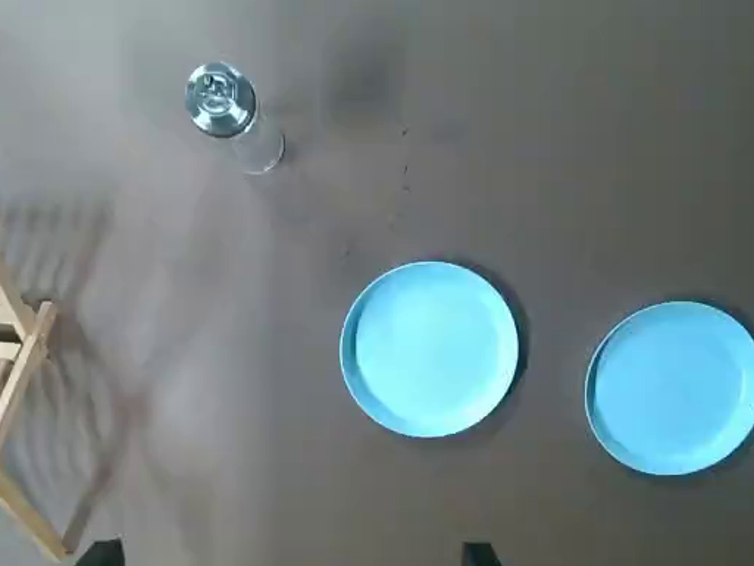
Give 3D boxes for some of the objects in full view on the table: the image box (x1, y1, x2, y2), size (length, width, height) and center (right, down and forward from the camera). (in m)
1. clear glass shaker: [185, 62, 285, 175], [0.056, 0.049, 0.172], [-0.119, -0.135, 0.510] m

